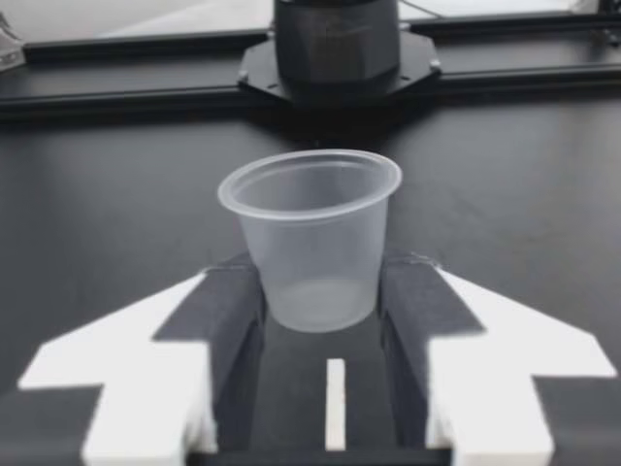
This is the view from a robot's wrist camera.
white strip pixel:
<335, 402>
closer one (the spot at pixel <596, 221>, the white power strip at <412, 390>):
can't see any white power strip
